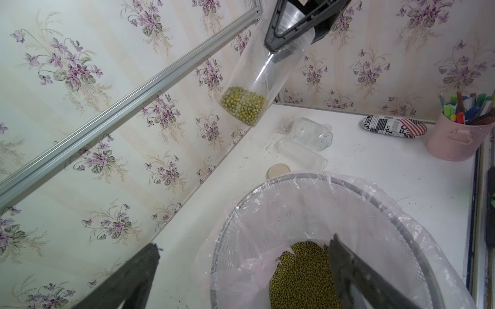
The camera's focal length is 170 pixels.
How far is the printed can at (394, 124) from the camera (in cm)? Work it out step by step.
Physical size ~ 5.9 cm
Opposite edges: (393, 136), (395, 117)
Apparent size = sqrt((395 - 393)**2 + (136 - 117)**2) = 19 px
Distance from the camera = focal length * physical size / apparent size = 170 * 5.9 / 19 = 52.8 cm
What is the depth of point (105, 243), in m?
0.527
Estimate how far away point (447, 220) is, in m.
0.388
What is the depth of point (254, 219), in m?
0.272
